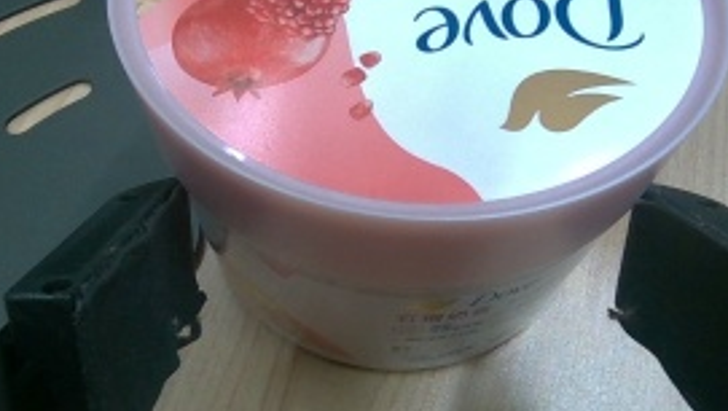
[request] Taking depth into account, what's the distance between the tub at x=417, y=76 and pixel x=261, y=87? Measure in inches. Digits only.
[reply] 0.8
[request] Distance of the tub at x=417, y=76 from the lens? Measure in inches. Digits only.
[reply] 2.8
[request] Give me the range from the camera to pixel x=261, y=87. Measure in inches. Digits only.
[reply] 2.8
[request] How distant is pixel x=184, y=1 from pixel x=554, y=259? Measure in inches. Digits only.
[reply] 2.4
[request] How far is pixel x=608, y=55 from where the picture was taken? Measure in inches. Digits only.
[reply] 2.9
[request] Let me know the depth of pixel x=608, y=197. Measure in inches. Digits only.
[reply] 2.7
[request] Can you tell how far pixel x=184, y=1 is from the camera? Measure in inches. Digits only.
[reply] 3.1
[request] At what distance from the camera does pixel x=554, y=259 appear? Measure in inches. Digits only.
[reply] 3.1
